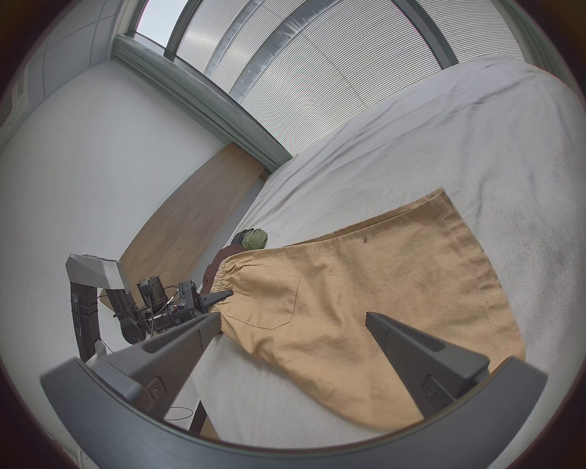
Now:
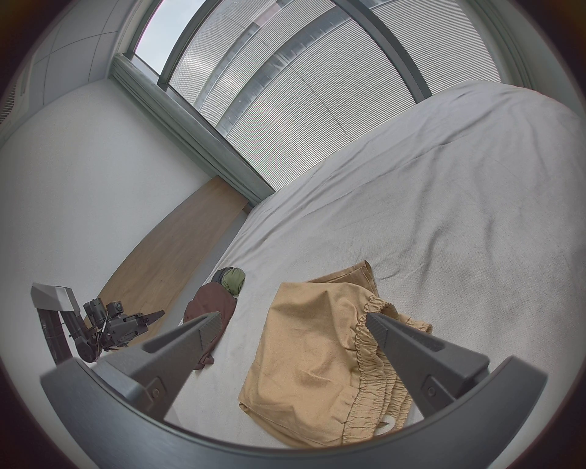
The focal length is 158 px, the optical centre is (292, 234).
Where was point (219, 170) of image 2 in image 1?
[235, 137]
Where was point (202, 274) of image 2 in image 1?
[221, 239]
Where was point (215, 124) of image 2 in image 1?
[228, 91]
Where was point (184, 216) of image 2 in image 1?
[200, 183]
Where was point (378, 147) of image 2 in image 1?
[407, 106]
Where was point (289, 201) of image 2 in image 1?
[311, 161]
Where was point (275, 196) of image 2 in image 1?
[294, 160]
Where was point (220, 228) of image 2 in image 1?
[237, 195]
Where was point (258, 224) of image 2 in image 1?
[277, 188]
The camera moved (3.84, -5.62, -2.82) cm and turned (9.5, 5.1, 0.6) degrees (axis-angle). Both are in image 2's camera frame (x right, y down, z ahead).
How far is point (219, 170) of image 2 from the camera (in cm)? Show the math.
Same point in image 1: (235, 137)
Lens distortion: too large to triangulate
Estimated depth ≈ 125.6 cm
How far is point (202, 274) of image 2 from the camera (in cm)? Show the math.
Same point in image 1: (221, 239)
Lens distortion: too large to triangulate
Estimated depth ≈ 95.4 cm
